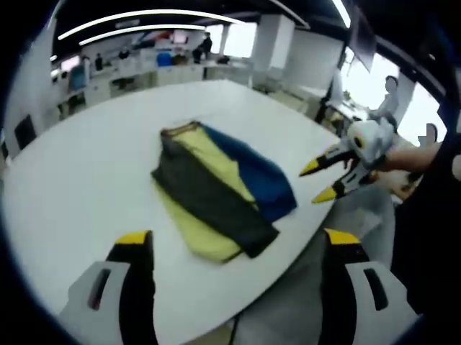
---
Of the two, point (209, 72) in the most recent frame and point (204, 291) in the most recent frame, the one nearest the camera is point (204, 291) in the most recent frame.
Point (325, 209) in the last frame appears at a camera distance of 34.8 centimetres.
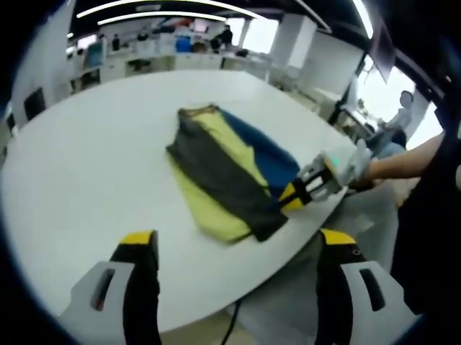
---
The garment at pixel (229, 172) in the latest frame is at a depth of 32.9 centimetres.
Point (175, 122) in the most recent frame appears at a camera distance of 43.1 centimetres.
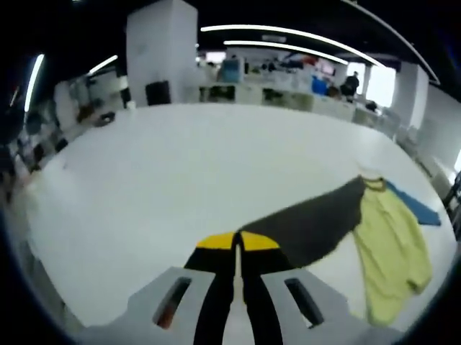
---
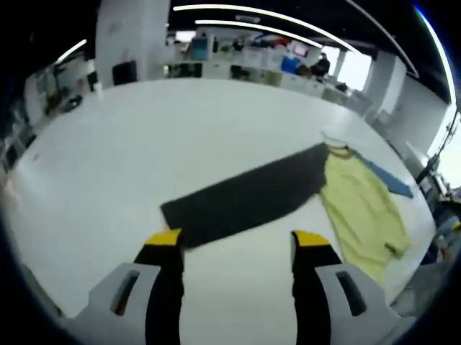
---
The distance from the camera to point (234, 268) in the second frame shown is 20.6 centimetres.
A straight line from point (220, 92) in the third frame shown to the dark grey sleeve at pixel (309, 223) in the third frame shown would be 353.5 centimetres long.
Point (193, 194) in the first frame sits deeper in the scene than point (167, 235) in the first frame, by 6.7 centimetres.
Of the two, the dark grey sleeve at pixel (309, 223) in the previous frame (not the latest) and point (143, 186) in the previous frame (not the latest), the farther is point (143, 186) in the previous frame (not the latest).
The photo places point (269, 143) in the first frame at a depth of 52.7 centimetres.
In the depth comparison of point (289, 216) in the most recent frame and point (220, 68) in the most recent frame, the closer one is point (289, 216) in the most recent frame.
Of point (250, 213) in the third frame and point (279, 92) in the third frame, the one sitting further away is point (279, 92) in the third frame.
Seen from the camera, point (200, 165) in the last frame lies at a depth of 31.3 centimetres.
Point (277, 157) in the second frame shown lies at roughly 37.8 centimetres from the camera.
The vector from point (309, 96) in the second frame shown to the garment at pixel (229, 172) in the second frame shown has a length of 515.3 centimetres.
